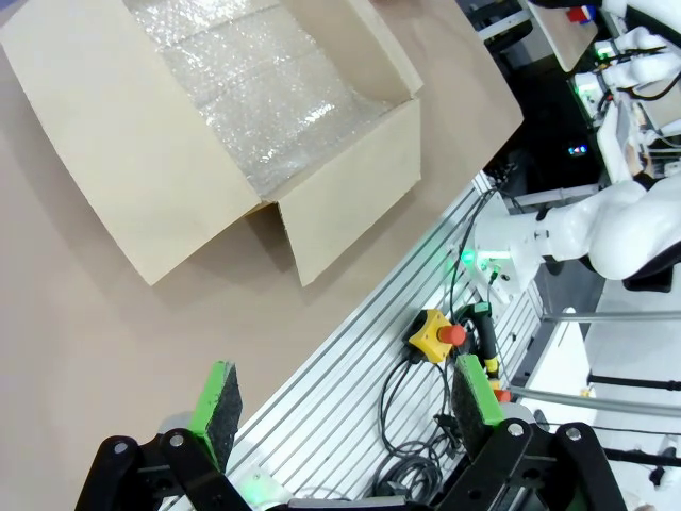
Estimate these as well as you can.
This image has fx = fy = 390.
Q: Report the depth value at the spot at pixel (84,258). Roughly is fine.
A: Roughly 13 in
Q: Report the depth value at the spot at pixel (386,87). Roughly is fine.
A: Roughly 18 in
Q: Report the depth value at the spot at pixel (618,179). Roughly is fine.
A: Roughly 60 in
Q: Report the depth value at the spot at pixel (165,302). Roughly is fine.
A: Roughly 15 in
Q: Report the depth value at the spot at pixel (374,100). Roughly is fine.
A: Roughly 19 in
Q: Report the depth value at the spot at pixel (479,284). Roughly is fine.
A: Roughly 33 in
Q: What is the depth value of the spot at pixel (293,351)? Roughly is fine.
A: Roughly 18 in
